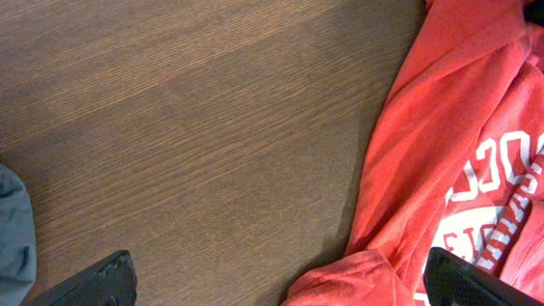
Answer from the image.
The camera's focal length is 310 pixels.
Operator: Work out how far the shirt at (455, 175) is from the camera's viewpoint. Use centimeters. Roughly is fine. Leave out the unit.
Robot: 28
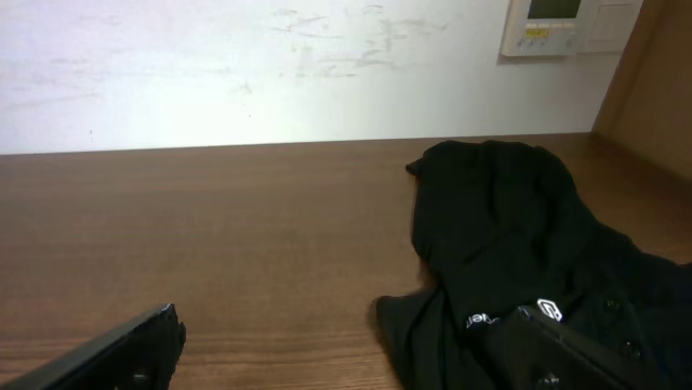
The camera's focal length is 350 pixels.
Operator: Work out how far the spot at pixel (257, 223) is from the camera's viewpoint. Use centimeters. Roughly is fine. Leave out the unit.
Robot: 42
